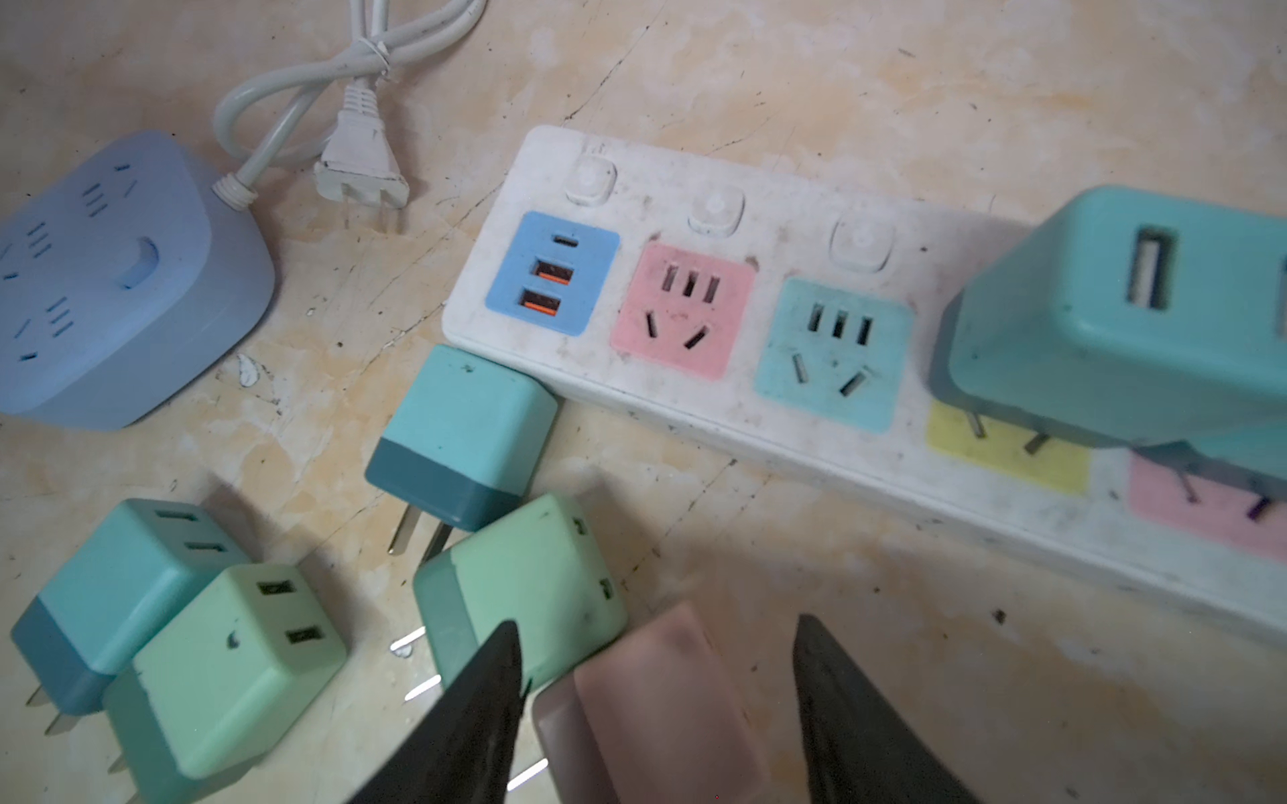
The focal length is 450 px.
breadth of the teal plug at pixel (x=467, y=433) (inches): 1.8
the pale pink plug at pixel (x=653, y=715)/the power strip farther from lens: power strip
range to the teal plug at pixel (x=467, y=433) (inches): 5.2
